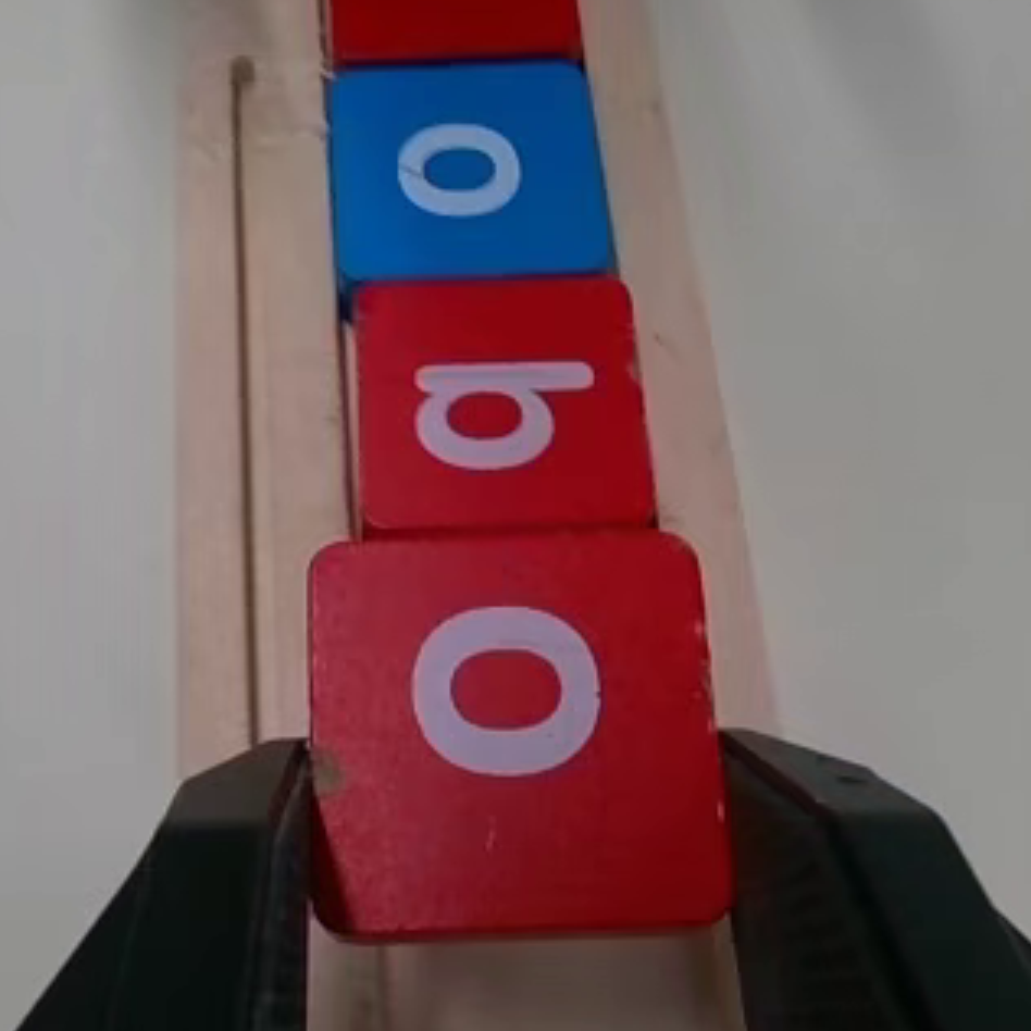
The span of the blue block from edge to edge is 29 millimeters.
Looking through the camera, the blue block is about 136 millimeters away.
